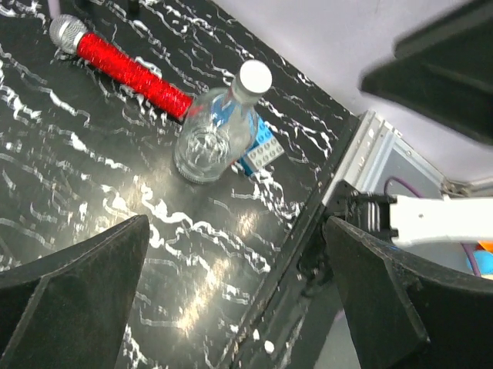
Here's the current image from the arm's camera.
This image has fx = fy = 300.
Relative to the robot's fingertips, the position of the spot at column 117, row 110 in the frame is higher.
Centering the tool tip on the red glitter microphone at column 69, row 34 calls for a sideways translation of 248 millimetres to the left.
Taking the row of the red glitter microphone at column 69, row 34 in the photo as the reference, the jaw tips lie below it.
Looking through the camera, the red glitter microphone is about 433 millimetres away.
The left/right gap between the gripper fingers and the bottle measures 26 millimetres to the left.
